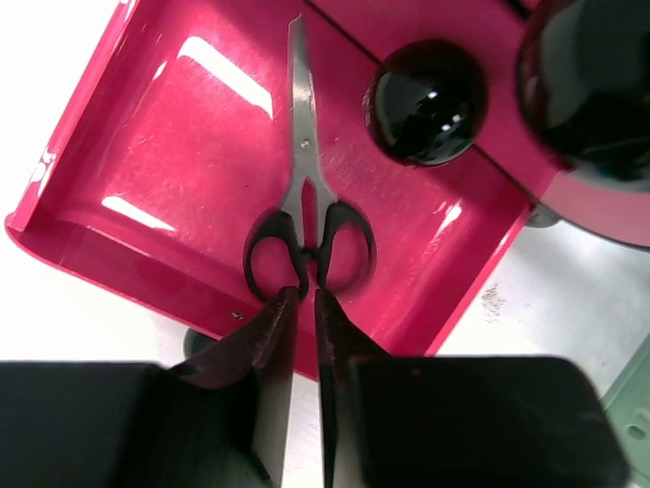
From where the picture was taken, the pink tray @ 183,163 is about 6.8 inches away.
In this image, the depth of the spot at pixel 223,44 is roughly 6.6 inches.
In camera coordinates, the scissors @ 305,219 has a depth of 7.3 inches.
